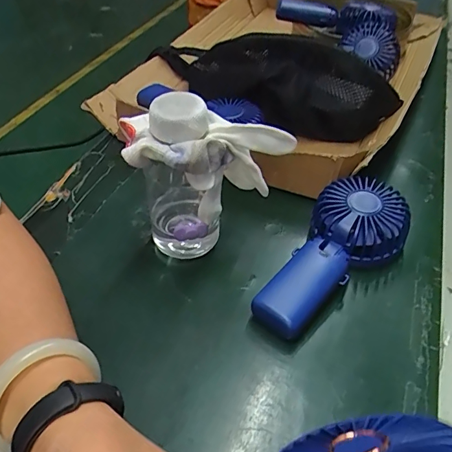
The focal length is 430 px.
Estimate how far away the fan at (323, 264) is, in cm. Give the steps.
Edge pixels: (384, 182), (283, 339)
True size ≈ 16.3 cm
Size in pixels = √((384 - 283)² + (339 - 182)²) = 187 px
Distance from the camera = focal length × true size / size in pixels = 430 × 16.3 / 187 = 37.5 cm
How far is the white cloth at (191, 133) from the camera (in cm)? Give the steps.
Edge pixels: (119, 122), (261, 173)
True size ≈ 11.9 cm
Size in pixels = √((261 - 119)² + (173 - 122)²) = 151 px
Distance from the camera = focal length × true size / size in pixels = 430 × 11.9 / 151 = 33.9 cm
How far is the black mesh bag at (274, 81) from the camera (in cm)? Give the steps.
Edge pixels: (156, 48), (371, 132)
True size ≈ 30.3 cm
Size in pixels = √((371 - 156)² + (132 - 48)²) = 231 px
Distance from the camera = focal length × true size / size in pixels = 430 × 30.3 / 231 = 56.4 cm
